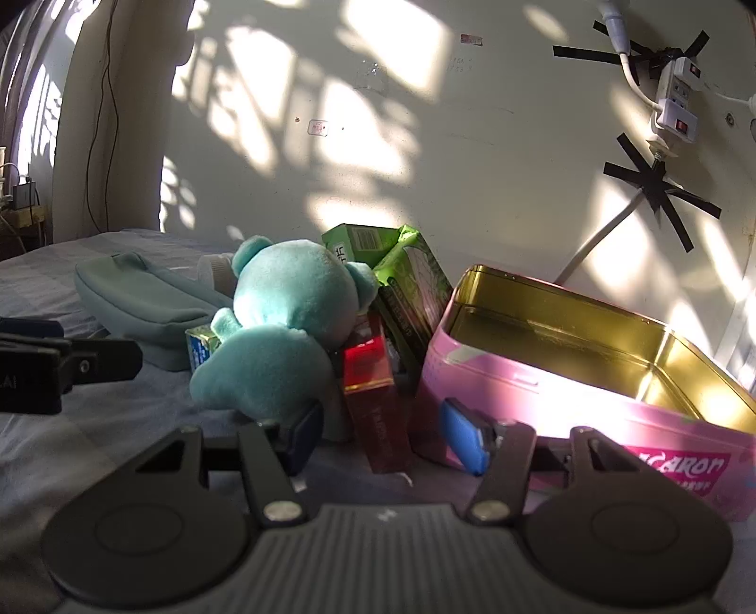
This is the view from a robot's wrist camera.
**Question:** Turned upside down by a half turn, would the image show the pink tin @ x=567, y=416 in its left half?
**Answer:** Yes.

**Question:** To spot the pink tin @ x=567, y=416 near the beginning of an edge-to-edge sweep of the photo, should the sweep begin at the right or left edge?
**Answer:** Right.

